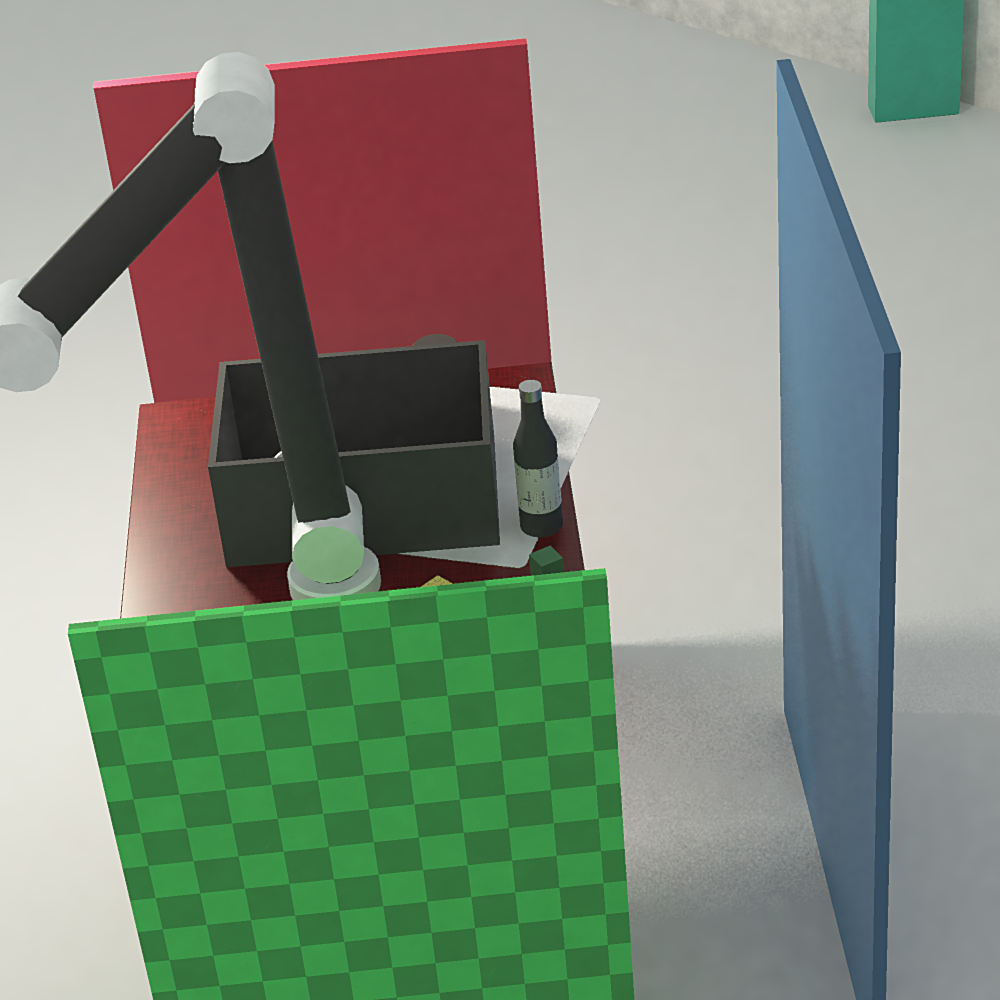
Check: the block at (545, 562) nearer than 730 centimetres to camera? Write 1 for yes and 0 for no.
1
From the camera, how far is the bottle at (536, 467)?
331 centimetres.
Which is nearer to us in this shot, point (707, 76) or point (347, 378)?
Point (347, 378).
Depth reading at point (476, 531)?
335 centimetres.
